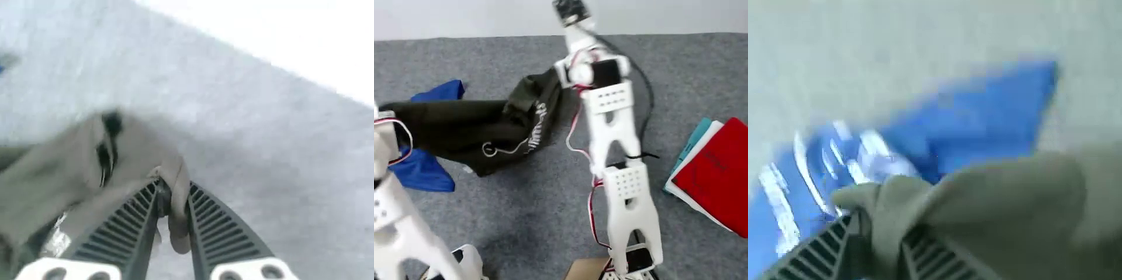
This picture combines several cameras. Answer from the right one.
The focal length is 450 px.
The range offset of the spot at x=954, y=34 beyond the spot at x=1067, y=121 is 2.2in.
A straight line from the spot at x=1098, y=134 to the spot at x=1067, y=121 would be 1.0in long.
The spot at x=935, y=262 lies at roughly 4.1in from the camera.
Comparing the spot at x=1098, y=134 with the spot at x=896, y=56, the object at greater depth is the spot at x=896, y=56.
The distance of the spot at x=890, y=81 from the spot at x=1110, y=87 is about 7.4in.
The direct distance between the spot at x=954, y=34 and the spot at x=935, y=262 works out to 13.7in.
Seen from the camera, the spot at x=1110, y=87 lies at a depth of 14.8in.
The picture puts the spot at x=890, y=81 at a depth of 16.5in.
